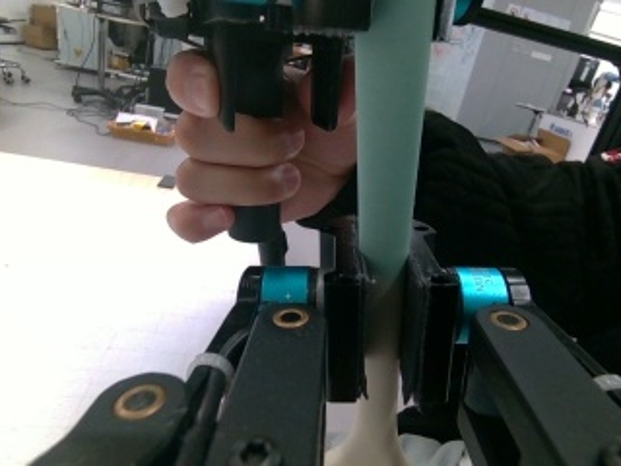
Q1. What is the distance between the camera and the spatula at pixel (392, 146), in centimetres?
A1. 7.5 cm.

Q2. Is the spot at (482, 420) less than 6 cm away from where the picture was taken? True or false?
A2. False.

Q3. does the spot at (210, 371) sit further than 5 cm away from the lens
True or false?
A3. True.

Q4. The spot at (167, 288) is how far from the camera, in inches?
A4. 13.4 in.

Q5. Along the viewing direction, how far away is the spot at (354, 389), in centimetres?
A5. 8.3 cm.

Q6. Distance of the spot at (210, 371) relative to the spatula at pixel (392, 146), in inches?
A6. 1.9 in.

